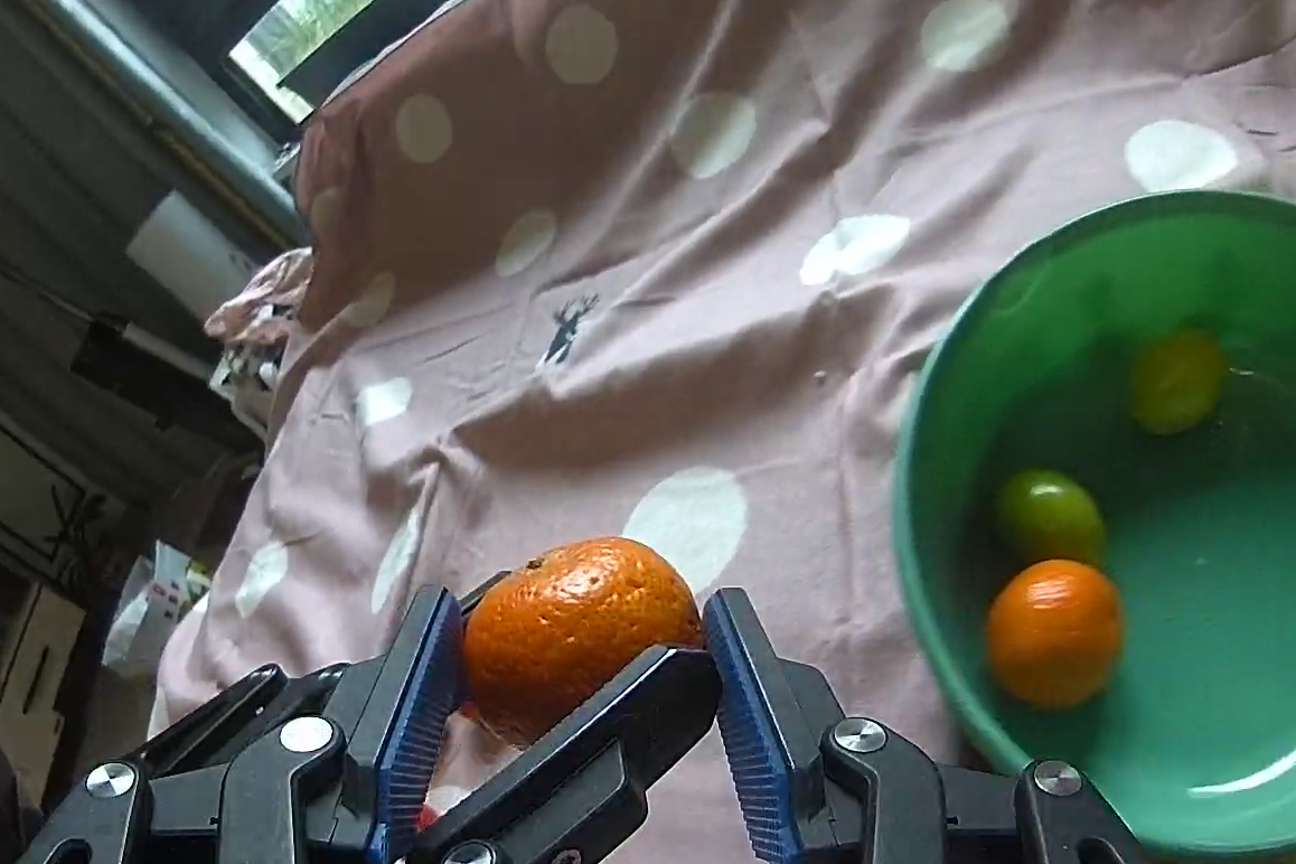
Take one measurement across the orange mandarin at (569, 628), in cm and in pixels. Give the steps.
True size: about 4.2 cm
Opposite edges: (468, 686), (676, 569)
Apparent size = sqrt((676 - 468)^2 + (686 - 569)^2) = 239 px
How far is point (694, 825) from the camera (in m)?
0.220
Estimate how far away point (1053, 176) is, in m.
0.282
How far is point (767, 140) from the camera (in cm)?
42.0
